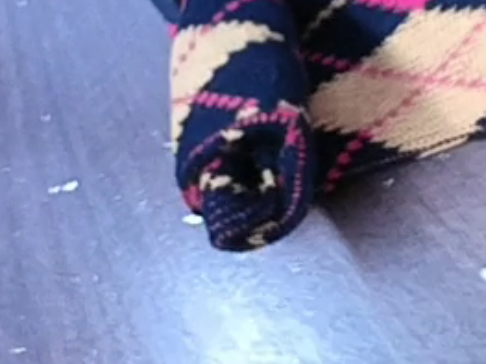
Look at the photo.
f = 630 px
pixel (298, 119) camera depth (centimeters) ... 10
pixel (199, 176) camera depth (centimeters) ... 11
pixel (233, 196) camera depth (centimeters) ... 11
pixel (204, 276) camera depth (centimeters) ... 15
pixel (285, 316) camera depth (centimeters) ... 13
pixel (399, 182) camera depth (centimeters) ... 13
